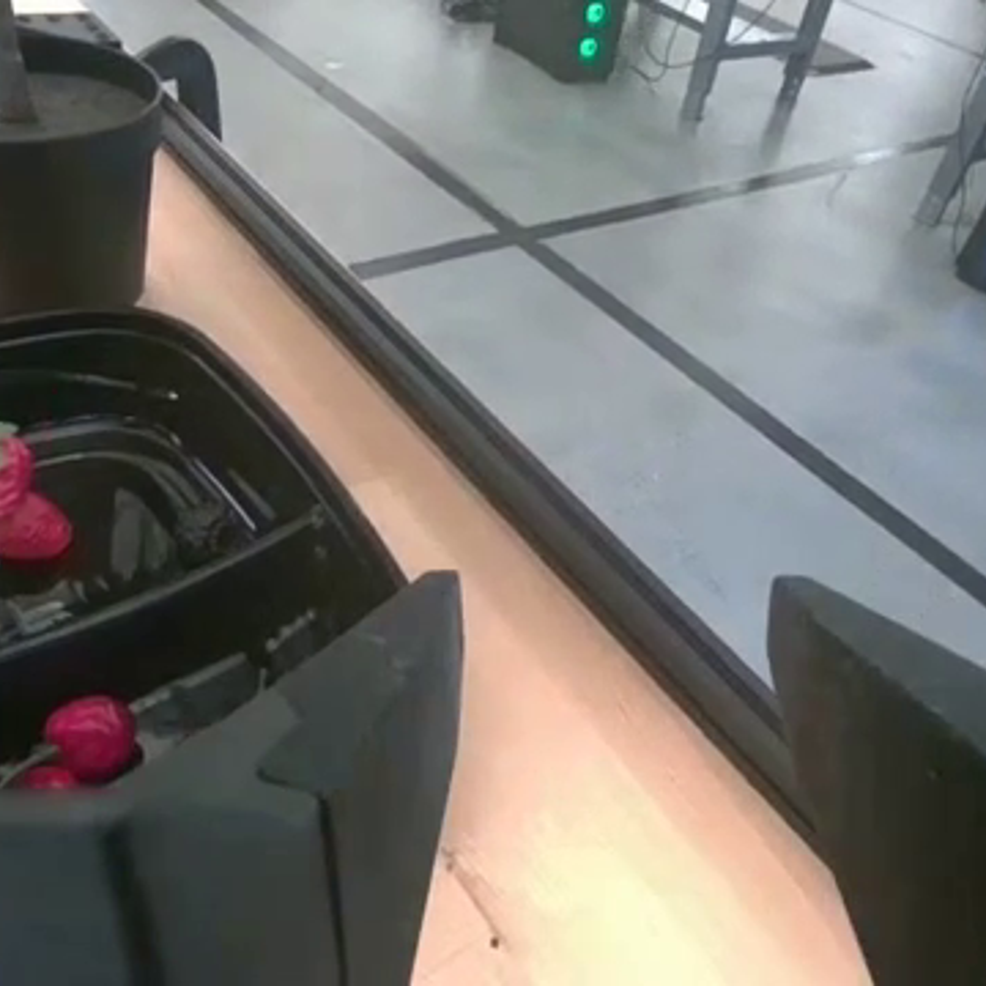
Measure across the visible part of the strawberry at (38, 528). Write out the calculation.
Real span ≈ 2.4 cm
Endpoints: (4, 560), (59, 510)
Span in the image = √((59 - 4)² + (560 - 510)²) = 74 px
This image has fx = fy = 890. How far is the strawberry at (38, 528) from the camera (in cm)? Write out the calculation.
Distance from the camera = focal length · real span / span in the image = 890 · 2.4 / 74 = 28.9 cm
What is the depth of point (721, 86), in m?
3.595
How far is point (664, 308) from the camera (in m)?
2.249
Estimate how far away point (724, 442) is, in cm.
188.3
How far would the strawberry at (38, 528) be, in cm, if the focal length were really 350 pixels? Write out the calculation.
Distance from the camera = focal length · real span / span in the image = 350 · 2.4 / 74 = 11.4 cm
